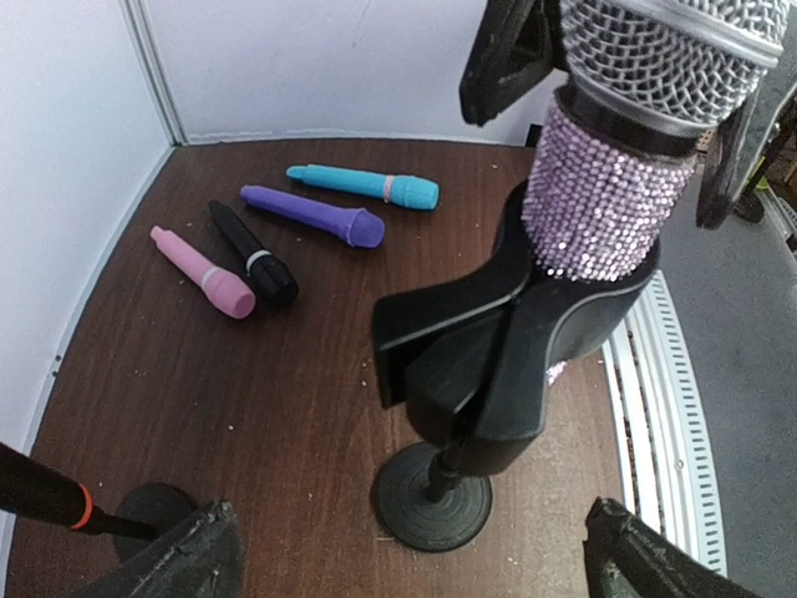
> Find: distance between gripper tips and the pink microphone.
43.2 centimeters
